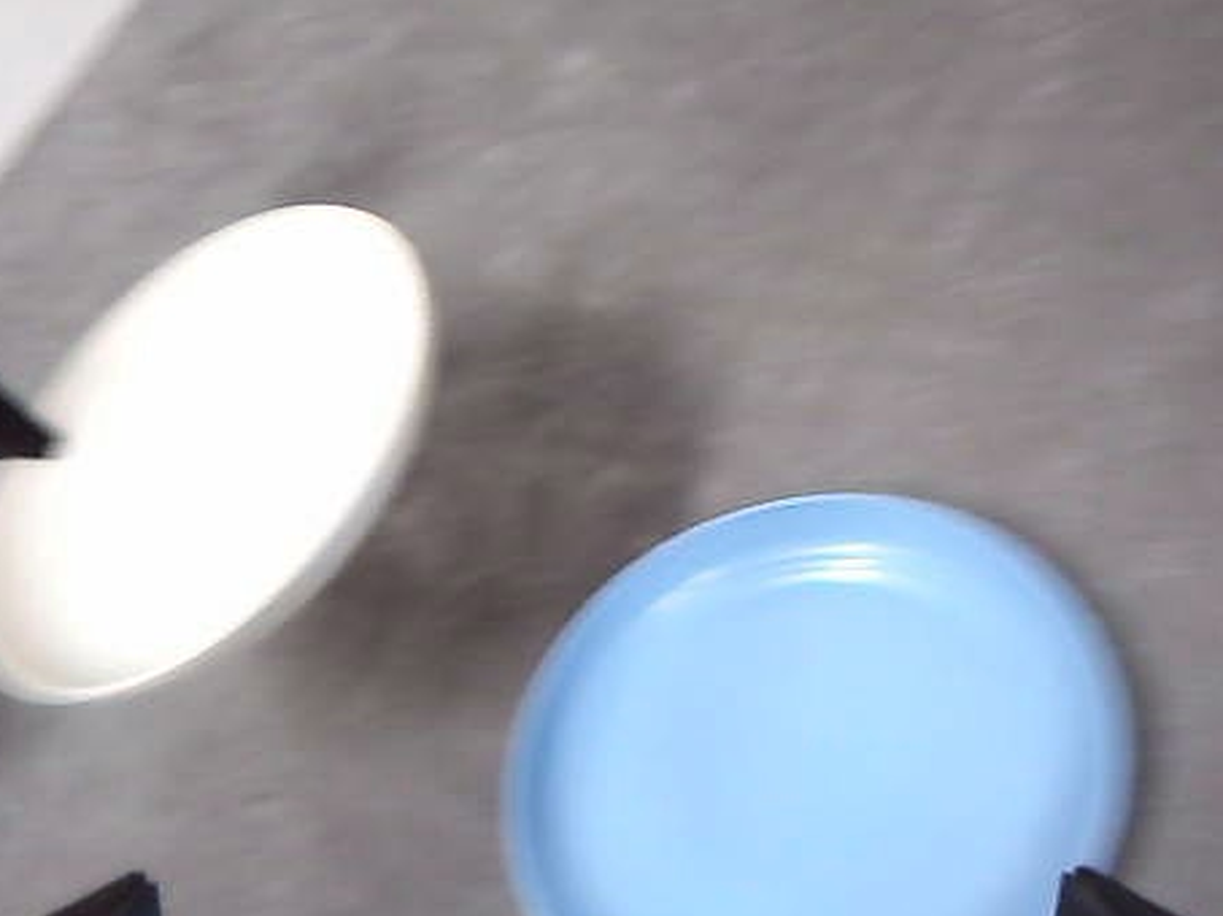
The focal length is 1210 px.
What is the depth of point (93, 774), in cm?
52.8
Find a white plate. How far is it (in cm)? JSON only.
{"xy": [236, 412], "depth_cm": 44.4}
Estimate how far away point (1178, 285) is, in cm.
45.7
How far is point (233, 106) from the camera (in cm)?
75.4
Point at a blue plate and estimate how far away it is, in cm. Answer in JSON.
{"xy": [822, 749], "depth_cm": 41.3}
